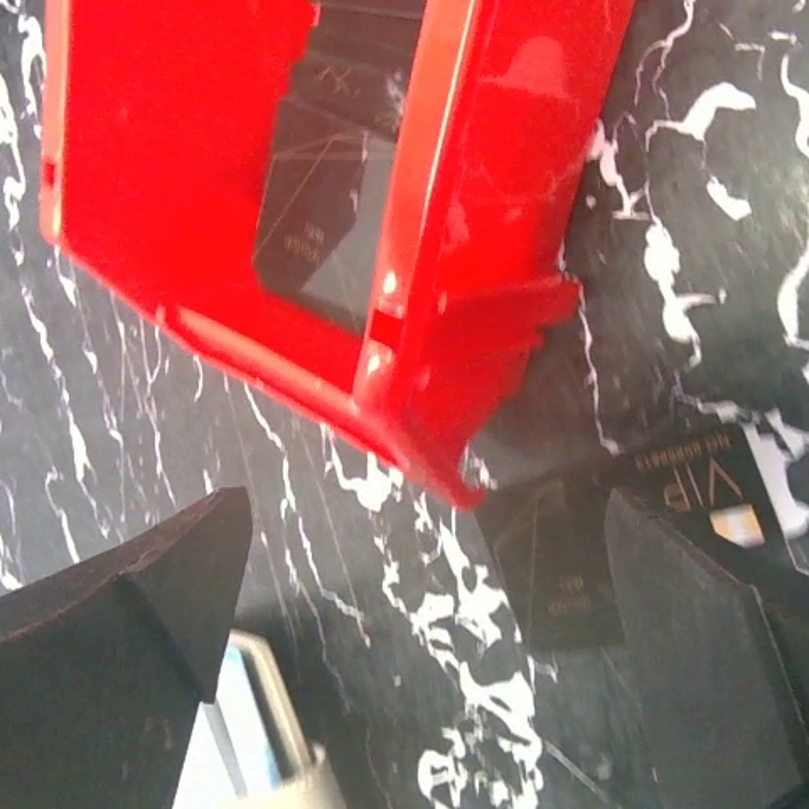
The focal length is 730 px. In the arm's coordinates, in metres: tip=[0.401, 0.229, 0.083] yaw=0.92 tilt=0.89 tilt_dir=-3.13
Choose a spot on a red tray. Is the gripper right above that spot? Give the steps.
Red tray: at (169, 68)
Going straight down, the gripper lands at: (575, 438)
Gap right in the picture ~ -0.091 m
Gap up in the picture ~ 0.098 m
Picture right, in the arm's axes = (cos(yaw), sin(yaw)) = (cos(0.92), sin(0.92)) = (0.606, 0.796)
Picture up, in the arm's axes = (-sin(yaw), cos(yaw)) = (-0.796, 0.606)
Move = gap right * picture right + gap up * picture up = -0.091 * (0.606, 0.796) + 0.098 * (-0.796, 0.606) = (-0.133, -0.013) m
Goal = tip + move = (0.401, 0.229) + (-0.133, -0.013) = (0.268, 0.216) m
Distance to move = sqrt((-0.133)**2 + (-0.013)**2) = 0.134 m
Lined up (within 0.02 m)? 0.134 >= 0.02, so no
